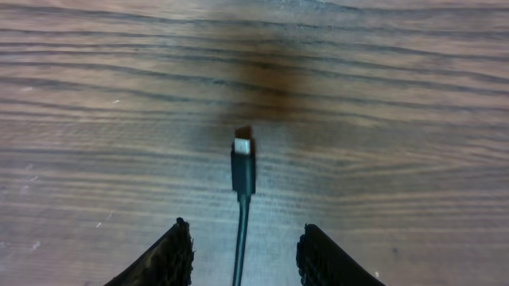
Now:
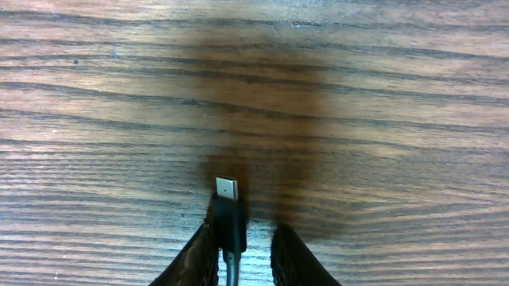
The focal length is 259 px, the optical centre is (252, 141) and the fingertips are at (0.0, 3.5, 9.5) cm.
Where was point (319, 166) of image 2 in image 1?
[313, 132]
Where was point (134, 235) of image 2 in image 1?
[172, 183]
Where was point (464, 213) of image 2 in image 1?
[419, 170]
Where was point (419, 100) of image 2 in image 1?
[388, 84]
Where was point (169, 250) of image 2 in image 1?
[197, 196]
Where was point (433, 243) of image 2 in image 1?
[397, 193]
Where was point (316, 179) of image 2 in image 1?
[311, 142]
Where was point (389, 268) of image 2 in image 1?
[363, 212]
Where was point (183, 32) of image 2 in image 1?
[217, 29]
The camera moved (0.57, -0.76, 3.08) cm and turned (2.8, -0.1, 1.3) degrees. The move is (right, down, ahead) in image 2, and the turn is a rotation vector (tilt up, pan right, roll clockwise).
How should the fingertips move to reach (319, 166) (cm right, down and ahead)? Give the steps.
Same point in image 1: (313, 132)
Lens distortion: small
Without the rotation = (313, 132) rotated by (-2.8, 0.1, -1.3) degrees = (313, 143)
Parallax in y = 143 - 166 = -23 px
Pixels from centre = 143 - 141 = 2 px
Depth = (focal length * move down - pixels from centre * move ahead) / parallax = (259 * (-0.76) - 2 * 3.08) / (-23) = (-196.84 - 6.16) / (-23) = -203 / (-23) = 8.8 cm
Right of the camera = (x - centre x) * depth / focal length = (319 - 252) * 8.8 / 259 = 2.3 cm
Down from the camera = (y - centre y) * depth / focal length = (166 - 141) * 8.8 / 259 = 0.8 cm
Offset = (right, down, depth) - fingertips = (2.3, 0.8, 8.8) - (0.0, 3.5, 9.5) = (2.3, -2.7, -0.7) cm
If I closed now, would that point be between the fingertips? no
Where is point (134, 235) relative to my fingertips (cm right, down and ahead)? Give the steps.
Same point in image 1: (172, 183)
Lens distortion: small
Without the rotation = (172, 183) rotated by (-2.8, 0.1, -1.3) degrees = (173, 198)
Parallax in x = 173 - 134 = 39 px
Pixels from centre = 173 - 252 = -79 px
Depth = (focal length * move right - pixels from centre * move ahead) / parallax = (259 * 0.57 - (-79) * 3.08) / 39 = (147.63 - (-243.32)) / 39 = 390.95 / 39 = 10.0 cm
Right of the camera = (x - centre x) * depth / focal length = (134 - 252) * 10.0 / 259 = -4.6 cm
Down from the camera = (y - centre y) * depth / focal length = (235 - 141) * 10.0 / 259 = 3.6 cm
Offset = (right, down, depth) - fingertips = (-4.6, 3.6, 10.0) - (0.0, 3.5, 9.5) = (-4.6, 0.1, 0.5) cm
If I closed now, would that point be between the fingertips? maybe
